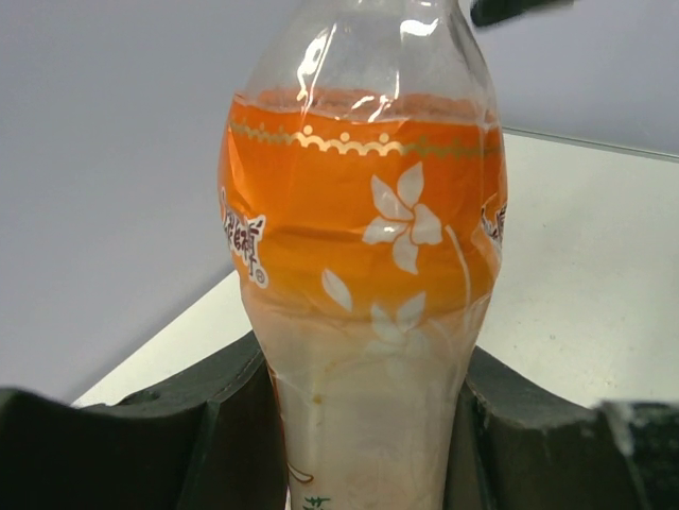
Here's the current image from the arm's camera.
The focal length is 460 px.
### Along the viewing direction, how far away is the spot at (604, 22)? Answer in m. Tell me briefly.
Approximately 0.711m.

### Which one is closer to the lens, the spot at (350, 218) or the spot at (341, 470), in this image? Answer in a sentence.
The closer one is the spot at (350, 218).

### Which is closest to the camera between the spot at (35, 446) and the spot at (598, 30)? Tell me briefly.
The spot at (35, 446).

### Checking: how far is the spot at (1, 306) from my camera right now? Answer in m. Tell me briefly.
0.618m or so.

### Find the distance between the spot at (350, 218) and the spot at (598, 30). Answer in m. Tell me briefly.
Just about 0.868m.

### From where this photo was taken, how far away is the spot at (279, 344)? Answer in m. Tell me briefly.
0.077m, roughly.

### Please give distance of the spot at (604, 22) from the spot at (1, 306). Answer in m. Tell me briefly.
Best guess: 0.973m.

